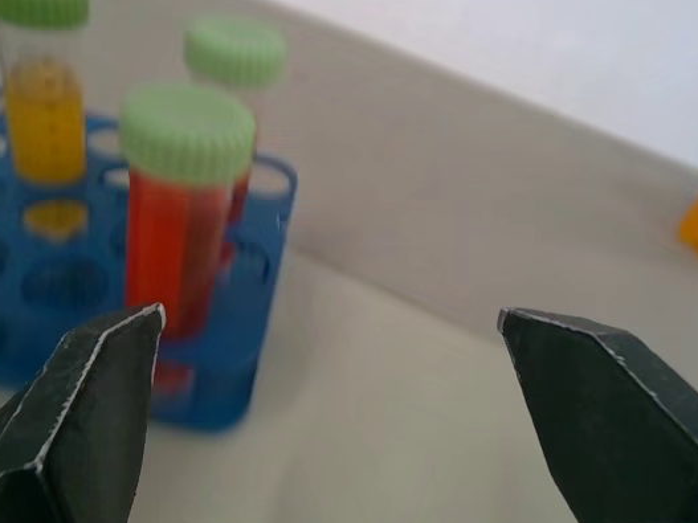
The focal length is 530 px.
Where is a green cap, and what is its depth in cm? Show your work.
Pixel: (186, 134)
Edges: (120, 127), (253, 142)
Span in pixels = sqrt((253 - 120)^2 + (142 - 127)^2) = 134 px
Physical span ≈ 3.3 cm
Depth = focal length * physical span / span in pixels = 530 * 3.3 / 134 = 13.1 cm
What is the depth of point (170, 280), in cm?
15.6
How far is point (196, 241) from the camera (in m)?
0.149
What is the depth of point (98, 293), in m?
0.185
